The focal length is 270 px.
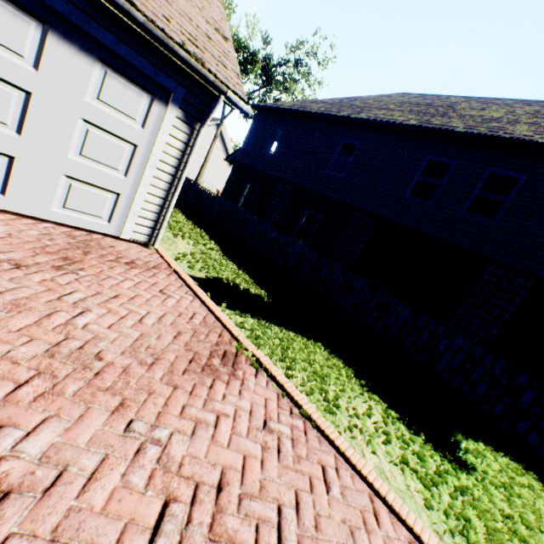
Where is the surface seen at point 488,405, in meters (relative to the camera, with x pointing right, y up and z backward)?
(4.51, -2.78, -5.68)

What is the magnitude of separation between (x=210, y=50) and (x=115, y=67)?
1.85 m

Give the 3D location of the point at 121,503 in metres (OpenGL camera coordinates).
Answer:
(-0.93, -1.43, -1.68)

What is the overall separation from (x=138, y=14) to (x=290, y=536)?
6068 mm

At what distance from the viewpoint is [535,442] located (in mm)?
5164

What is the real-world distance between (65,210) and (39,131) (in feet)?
3.99

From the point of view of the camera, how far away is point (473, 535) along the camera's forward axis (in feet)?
9.18

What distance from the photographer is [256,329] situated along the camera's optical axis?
4.59 metres

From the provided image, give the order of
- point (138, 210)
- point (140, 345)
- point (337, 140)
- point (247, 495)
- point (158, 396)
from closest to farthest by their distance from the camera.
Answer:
point (247, 495)
point (158, 396)
point (140, 345)
point (138, 210)
point (337, 140)

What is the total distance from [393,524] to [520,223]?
9.20 meters

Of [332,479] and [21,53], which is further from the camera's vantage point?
[21,53]

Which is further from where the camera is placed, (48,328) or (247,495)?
(48,328)

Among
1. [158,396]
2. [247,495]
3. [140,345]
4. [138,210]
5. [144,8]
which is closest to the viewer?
[247,495]

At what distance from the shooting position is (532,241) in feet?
25.8

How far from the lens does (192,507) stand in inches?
72.8

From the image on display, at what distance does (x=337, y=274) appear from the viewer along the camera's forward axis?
8.34 m

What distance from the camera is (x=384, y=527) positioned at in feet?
7.93

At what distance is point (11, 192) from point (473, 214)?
1202 cm

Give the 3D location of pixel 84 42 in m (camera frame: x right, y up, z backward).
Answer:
(-2.68, 3.28, -3.88)

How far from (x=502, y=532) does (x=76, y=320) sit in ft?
16.8

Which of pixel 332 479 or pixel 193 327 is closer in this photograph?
pixel 332 479

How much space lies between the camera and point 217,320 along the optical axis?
440 cm

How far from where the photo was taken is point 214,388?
9.73 feet
